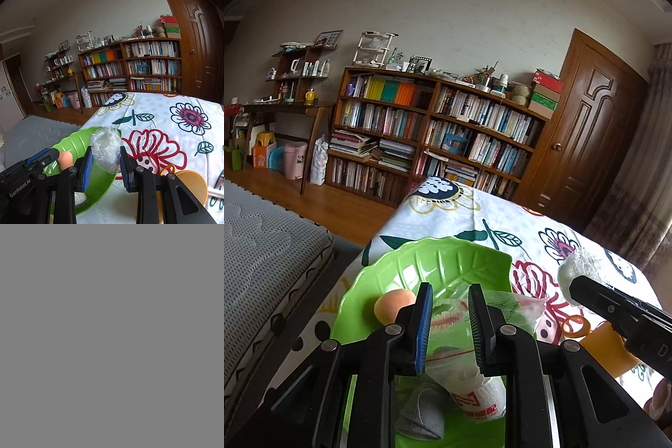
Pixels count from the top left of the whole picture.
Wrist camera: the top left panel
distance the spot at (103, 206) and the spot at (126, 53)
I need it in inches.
I get 62.8 in.
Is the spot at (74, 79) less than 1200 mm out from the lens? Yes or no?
no
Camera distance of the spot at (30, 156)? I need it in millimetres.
Roughly 663 mm.
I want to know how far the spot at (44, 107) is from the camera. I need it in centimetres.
Somewhere near 284.4 cm.
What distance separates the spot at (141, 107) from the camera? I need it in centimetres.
36.5 cm.
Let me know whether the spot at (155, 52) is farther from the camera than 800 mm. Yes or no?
yes
